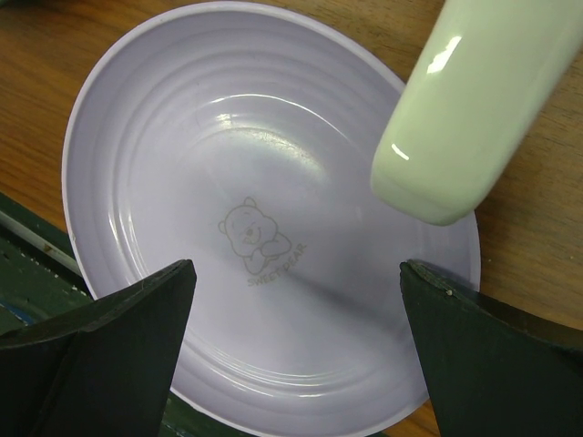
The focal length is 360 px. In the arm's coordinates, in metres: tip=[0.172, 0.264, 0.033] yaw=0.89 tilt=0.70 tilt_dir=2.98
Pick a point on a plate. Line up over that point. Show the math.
Plate: pixel (225, 127)
Where the gripper would land: (311, 252)
Offset right in the picture ≈ -0.042 m
Offset up in the picture ≈ 0.055 m
Picture right, in the arm's axes = (cos(yaw), sin(yaw)) = (cos(0.89), sin(0.89)) = (0.629, 0.777)
Picture up, in the arm's axes = (-sin(yaw), cos(yaw)) = (-0.777, 0.629)
Move = offset right × picture right + offset up × picture up = -0.042 × (0.629, 0.777) + 0.055 × (-0.777, 0.629) = (-0.069, 0.002) m
Target = tip + move = (0.172, 0.264) + (-0.069, 0.002) = (0.103, 0.266) m
Distance to move = √((-0.069)² + 0.002²) = 0.069 m
Lined up before the move (within 0.02 m)? 0.069 ≥ 0.02, so no
